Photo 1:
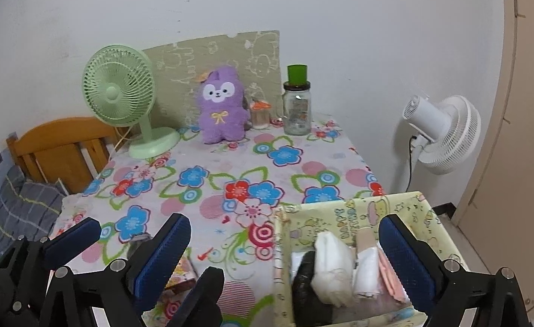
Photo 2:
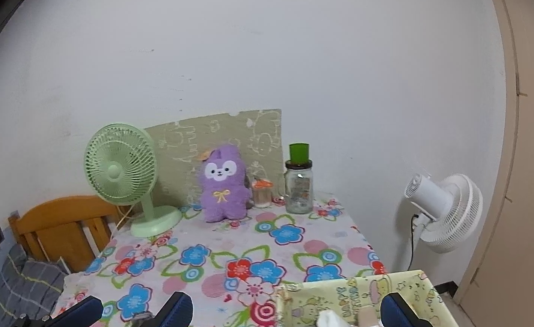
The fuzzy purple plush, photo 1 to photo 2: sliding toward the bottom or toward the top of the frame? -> Toward the bottom.
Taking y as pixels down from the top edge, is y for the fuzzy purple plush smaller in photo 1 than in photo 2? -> Yes.
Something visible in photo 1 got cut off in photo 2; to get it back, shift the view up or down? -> Down.
